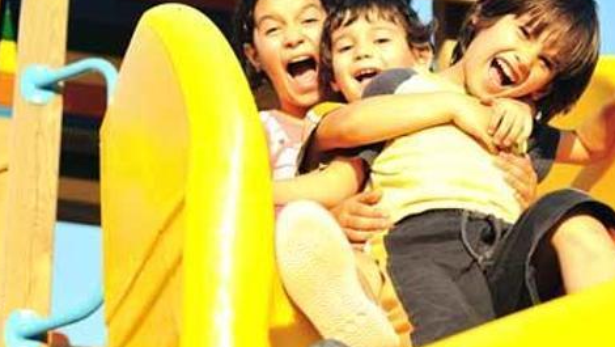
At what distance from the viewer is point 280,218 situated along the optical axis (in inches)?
61.1

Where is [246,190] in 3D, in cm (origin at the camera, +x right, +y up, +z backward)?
(-7, -2, -149)

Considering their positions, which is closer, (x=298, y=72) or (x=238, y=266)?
(x=238, y=266)

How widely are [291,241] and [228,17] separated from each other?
7.29 feet

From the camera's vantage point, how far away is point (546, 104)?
2129mm

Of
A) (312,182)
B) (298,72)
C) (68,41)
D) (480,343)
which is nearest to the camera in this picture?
(480,343)

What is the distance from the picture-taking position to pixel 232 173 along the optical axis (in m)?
1.50

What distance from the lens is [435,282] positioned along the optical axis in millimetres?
1717

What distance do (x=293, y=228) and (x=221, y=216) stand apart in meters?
0.11

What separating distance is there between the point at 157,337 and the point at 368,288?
1.10 ft

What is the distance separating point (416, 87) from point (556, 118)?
0.53 m

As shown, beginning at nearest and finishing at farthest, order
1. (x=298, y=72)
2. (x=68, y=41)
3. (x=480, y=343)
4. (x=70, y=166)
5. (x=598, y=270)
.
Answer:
(x=480, y=343)
(x=598, y=270)
(x=298, y=72)
(x=68, y=41)
(x=70, y=166)

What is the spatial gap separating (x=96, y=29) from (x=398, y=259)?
92.0 inches

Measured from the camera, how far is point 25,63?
3.05 m

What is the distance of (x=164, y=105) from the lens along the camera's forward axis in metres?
1.77

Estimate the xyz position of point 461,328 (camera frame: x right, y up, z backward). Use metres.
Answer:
(0.20, -0.20, -1.64)

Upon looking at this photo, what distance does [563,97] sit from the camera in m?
2.12

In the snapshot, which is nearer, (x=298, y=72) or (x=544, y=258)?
(x=544, y=258)

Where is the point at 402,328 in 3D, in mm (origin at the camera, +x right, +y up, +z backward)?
(126, -205, -1678)

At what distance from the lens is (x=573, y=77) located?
2.06m

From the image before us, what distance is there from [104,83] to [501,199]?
2.49 meters

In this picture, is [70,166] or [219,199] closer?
[219,199]

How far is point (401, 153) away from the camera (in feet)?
6.24
